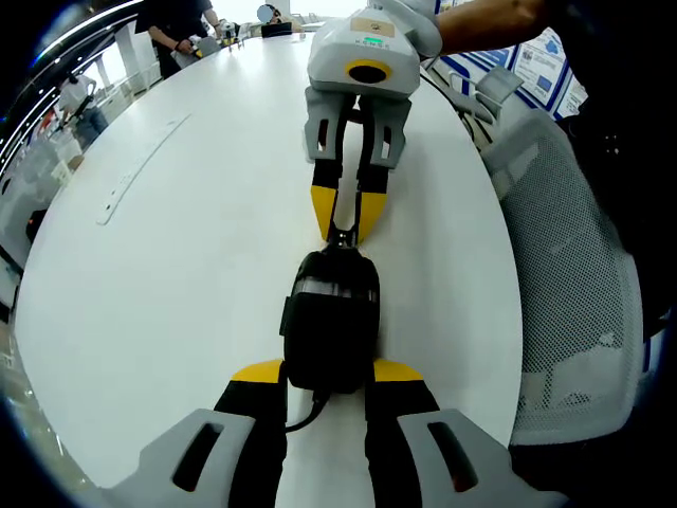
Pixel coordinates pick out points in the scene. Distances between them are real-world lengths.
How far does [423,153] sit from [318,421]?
0.351 metres

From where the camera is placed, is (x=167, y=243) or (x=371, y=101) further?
(x=167, y=243)

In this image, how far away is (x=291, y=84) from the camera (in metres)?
0.401

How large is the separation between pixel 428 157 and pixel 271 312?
295 millimetres

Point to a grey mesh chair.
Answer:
[571,266]

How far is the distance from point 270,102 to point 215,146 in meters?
0.163

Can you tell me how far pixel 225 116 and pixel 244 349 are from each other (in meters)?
0.403

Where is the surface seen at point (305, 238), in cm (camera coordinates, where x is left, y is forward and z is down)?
(2.7, 21.4, -1.9)

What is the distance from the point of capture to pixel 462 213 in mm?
242

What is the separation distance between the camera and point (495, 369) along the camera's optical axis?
165mm

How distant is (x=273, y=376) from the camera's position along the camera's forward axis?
8.7cm

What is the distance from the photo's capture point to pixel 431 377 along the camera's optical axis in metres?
0.165

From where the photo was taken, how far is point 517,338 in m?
0.178

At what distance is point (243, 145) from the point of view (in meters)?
0.280

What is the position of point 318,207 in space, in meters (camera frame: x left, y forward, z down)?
(0.012, 0.185, -0.042)

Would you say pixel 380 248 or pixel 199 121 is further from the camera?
pixel 199 121

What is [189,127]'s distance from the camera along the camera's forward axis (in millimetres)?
318

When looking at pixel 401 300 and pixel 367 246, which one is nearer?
pixel 401 300
